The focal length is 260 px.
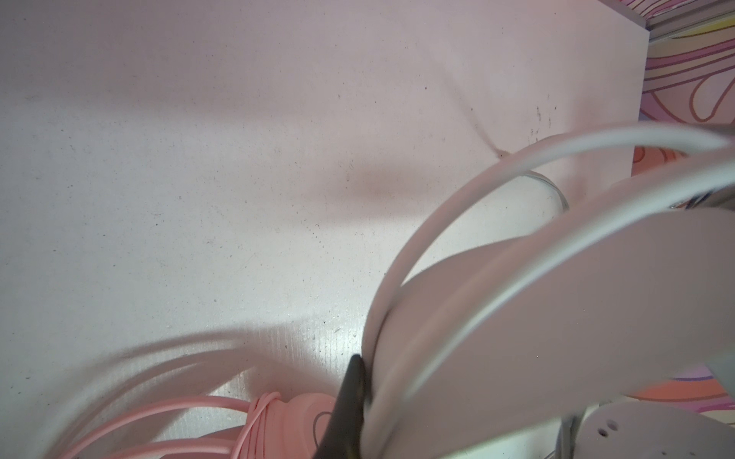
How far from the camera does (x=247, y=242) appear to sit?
19.5 centimetres

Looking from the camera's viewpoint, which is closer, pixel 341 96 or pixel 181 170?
pixel 181 170

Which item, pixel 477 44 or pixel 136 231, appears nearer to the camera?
pixel 136 231

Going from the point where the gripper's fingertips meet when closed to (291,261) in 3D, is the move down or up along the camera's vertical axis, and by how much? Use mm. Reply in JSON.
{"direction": "up", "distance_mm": 23}

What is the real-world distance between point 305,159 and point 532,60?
12.14 inches

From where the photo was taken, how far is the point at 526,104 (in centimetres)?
32.2

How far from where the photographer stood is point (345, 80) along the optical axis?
0.702 feet

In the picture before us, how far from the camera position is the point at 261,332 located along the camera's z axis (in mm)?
208

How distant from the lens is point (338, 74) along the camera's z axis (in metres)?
0.211

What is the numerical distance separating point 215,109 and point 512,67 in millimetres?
317

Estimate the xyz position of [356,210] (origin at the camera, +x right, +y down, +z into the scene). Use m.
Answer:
(-0.012, -0.013, 0.233)

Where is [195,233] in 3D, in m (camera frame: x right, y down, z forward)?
(-0.121, 0.006, 0.179)

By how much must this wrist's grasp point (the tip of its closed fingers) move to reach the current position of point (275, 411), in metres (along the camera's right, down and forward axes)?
(-0.062, 0.066, 0.078)

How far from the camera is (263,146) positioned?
192 millimetres

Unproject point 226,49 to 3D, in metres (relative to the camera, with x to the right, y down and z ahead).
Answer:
(-0.097, -0.112, 0.175)

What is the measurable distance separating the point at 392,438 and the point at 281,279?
166 millimetres

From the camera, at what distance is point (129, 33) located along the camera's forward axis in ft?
0.499

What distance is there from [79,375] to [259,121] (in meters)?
0.190

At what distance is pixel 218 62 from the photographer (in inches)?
6.83

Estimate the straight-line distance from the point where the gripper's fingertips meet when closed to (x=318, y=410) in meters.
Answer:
0.133

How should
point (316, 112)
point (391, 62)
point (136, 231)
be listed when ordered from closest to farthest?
point (136, 231), point (316, 112), point (391, 62)

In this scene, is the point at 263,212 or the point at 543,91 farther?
the point at 543,91

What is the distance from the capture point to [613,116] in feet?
1.386

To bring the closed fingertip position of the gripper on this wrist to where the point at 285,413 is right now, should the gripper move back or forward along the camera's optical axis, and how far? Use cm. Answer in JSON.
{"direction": "forward", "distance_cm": 8.2}

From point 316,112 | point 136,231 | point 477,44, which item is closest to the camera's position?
point 136,231

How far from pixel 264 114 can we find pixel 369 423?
19.2 centimetres

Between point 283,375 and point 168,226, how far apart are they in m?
0.143
